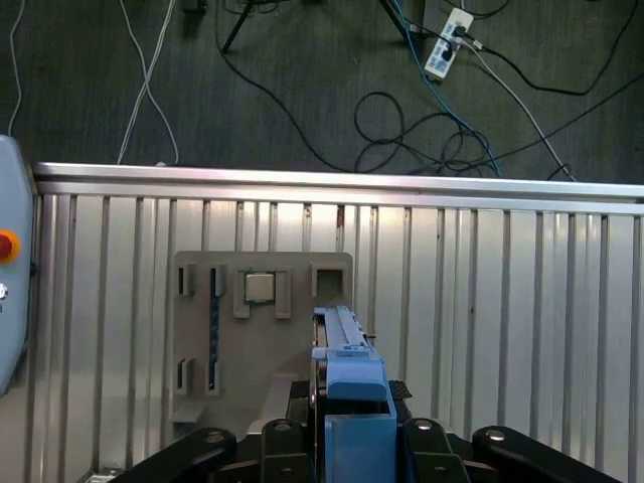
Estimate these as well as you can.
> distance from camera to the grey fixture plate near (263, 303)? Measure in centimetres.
46.3 centimetres
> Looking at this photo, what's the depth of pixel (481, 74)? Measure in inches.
52.5 inches
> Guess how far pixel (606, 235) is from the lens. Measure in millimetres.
482 millimetres
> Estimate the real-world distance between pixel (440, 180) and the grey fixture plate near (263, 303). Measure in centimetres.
25.4 centimetres
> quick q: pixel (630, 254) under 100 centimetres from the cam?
yes
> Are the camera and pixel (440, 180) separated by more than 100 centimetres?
no
